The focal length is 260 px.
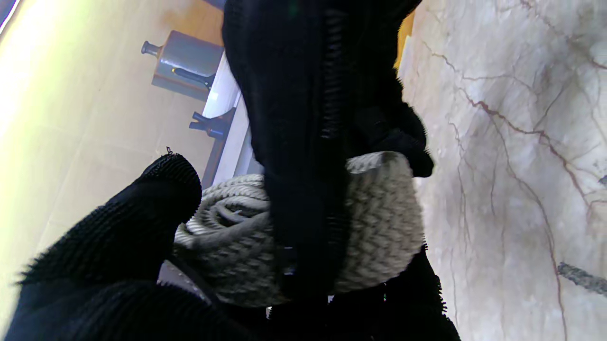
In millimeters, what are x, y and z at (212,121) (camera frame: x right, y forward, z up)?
(-134, 414, 93)

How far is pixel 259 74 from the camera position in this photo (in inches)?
2.05

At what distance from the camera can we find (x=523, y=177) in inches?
7.60

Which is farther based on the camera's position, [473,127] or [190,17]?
[190,17]

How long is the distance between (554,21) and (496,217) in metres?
0.159

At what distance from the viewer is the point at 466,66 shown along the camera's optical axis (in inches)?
11.96

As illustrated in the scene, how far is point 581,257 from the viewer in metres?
0.143

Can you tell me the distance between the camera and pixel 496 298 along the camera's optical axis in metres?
0.191

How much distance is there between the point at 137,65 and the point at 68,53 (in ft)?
0.320

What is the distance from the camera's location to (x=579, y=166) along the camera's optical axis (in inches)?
6.13

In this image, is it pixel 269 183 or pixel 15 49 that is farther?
pixel 15 49

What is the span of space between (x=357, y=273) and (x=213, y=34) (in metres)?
0.476

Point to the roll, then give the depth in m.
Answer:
[380, 228], 0.080 m

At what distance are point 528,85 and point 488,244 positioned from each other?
133mm

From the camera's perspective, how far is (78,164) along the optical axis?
0.365m

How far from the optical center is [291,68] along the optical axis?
1.95 inches

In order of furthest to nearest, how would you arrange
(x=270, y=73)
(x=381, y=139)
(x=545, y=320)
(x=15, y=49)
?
1. (x=15, y=49)
2. (x=545, y=320)
3. (x=381, y=139)
4. (x=270, y=73)

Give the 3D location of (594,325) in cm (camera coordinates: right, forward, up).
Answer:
(15.3, 12.9, -7.5)
